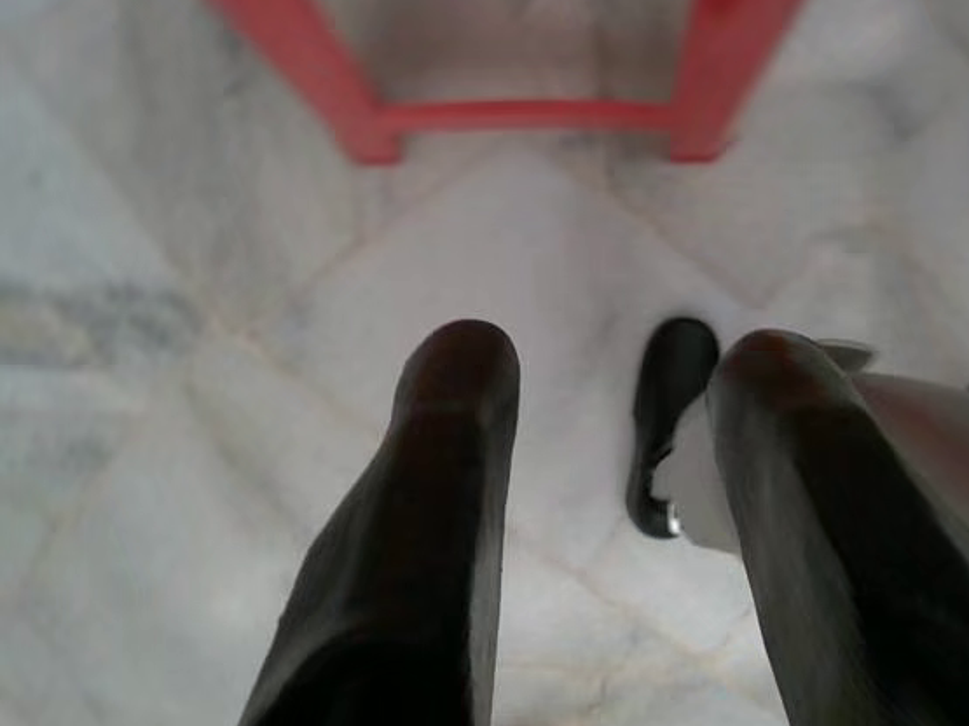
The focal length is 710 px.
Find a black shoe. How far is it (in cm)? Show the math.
Position in the image: (681, 355)
Opposite edges: (640, 532), (689, 319)
Apparent size = √((689 − 640)² + (532 − 319)²) = 219 px
Real size ≈ 19.9 cm
Depth = focal length × real size ÷ apparent size = 710 × 19.9 ÷ 219 = 64.5 cm
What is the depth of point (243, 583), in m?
0.675
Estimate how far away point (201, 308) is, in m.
0.647
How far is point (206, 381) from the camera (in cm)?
65.4
